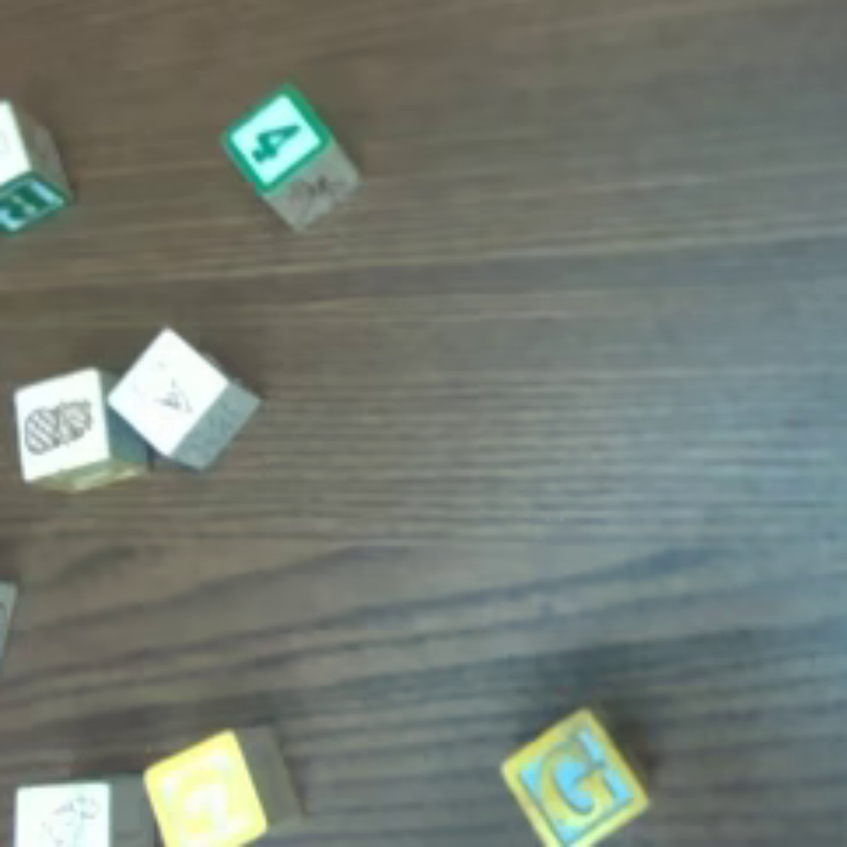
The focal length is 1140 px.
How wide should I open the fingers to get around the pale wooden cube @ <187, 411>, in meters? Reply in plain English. From the image, the width of the pale wooden cube @ <187, 411> is estimated at 0.039 meters.
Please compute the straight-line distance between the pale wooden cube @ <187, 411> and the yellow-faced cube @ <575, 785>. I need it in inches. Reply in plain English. As the crow flies, the pale wooden cube @ <187, 411> to the yellow-faced cube @ <575, 785> is 6.2 inches.
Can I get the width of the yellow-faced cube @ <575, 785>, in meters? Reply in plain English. Side to side, the width of the yellow-faced cube @ <575, 785> is about 0.030 meters.
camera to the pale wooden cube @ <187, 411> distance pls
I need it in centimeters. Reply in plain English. The camera is separated from the pale wooden cube @ <187, 411> by 35.0 centimeters.
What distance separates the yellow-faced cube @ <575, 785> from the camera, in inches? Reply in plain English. The depth of the yellow-faced cube @ <575, 785> is 11.7 inches.
